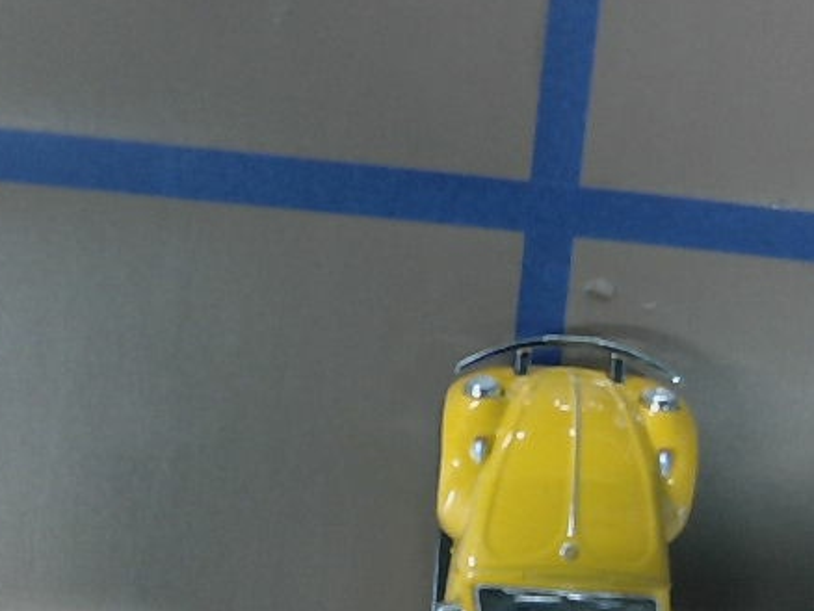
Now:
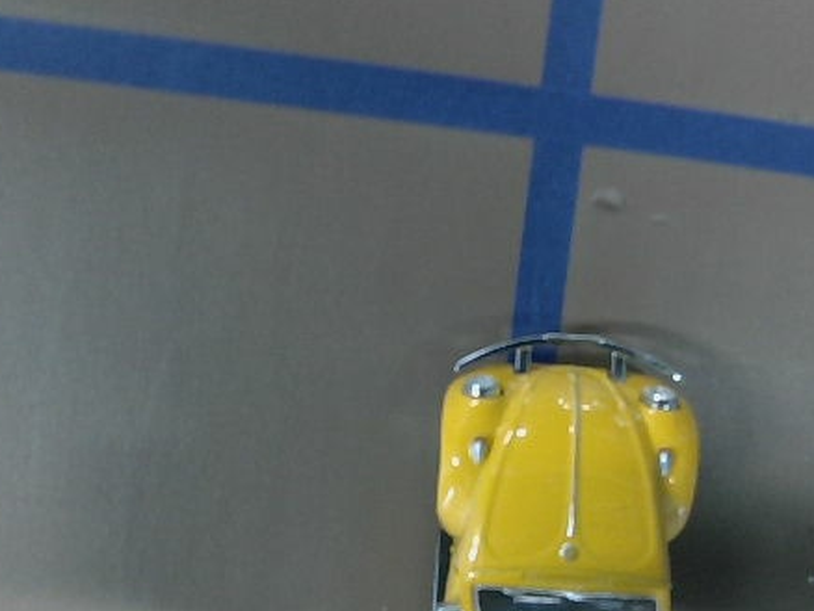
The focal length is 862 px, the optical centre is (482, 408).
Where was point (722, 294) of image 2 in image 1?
[715, 377]
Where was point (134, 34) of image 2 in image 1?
[128, 141]
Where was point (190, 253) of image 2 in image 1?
[188, 353]
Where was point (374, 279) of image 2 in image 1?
[370, 373]
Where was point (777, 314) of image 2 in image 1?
[771, 396]
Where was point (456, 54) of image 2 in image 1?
[445, 152]
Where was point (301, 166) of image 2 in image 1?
[296, 265]
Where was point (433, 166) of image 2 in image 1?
[426, 261]
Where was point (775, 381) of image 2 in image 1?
[771, 462]
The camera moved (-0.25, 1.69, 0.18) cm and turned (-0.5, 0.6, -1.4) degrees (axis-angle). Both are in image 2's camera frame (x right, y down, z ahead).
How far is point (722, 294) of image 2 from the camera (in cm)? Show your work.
In image 1: (715, 377)
Lens distortion: small
Corrected for the turn = (715, 377) rotated by (0.5, -0.6, 1.4) degrees = (706, 375)
Disparity in y = 375 - 294 = 81 px
Pixels from centre = 375 - 408 = -33 px
Depth = (focal length · move down - pixels from centre · move ahead) / disparity = (862 · 1.69 - (-33) · 0.18) / 81 = (1456.78 - (-5.94)) / 81 = 1462.72 / 81 = 18.1 cm
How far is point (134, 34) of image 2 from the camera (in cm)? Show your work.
In image 1: (128, 141)
Lens distortion: small
Corrected for the turn = (128, 141) rotated by (0.5, -0.6, 1.4) degrees = (123, 123)
Disparity in y = 123 - 34 = 89 px
Pixels from centre = 123 - 408 = -285 px
Depth = (focal length · move down - pixels from centre · move ahead) / disparity = (862 · 1.69 - (-285) · 0.18) / 89 = (1456.78 - (-51.3)) / 89 = 1508.08 / 89 = 16.9 cm
